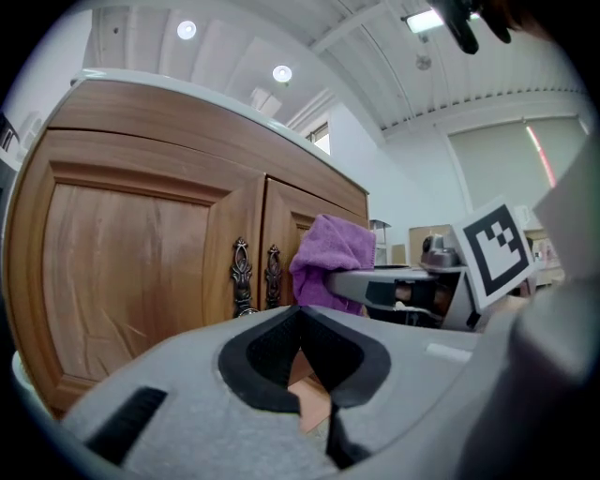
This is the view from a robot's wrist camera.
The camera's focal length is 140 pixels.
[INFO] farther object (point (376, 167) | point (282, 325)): point (376, 167)
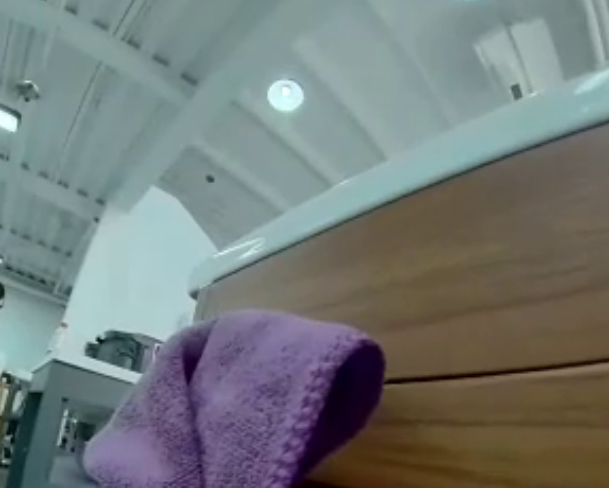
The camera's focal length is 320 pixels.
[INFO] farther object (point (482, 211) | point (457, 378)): point (482, 211)
